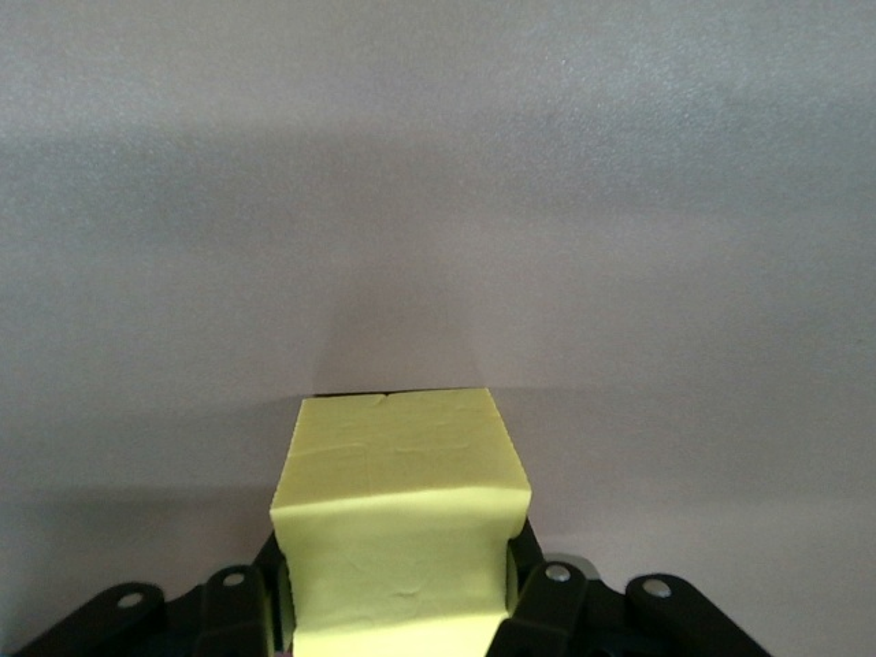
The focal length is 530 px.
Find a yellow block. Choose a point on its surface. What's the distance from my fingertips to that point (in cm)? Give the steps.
Where the fingertips would meet: at (406, 523), depth ≈ 16.4 cm
Yellow block: at (403, 496), depth ≈ 12.5 cm
Ahead = object depth - fingertip depth = 12.5 - 16.4 = -3.9 cm
Right of the fingertips ≈ 0.2 cm
Down from the fingertips ≈ -2.1 cm
Total distance = √(ahead² + right² + down²) = √((-3.9)² + 0.2² + (-2.1)²) = 4.4 cm
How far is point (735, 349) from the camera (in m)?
0.182
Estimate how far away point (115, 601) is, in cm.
10.2
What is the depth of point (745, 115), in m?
0.156
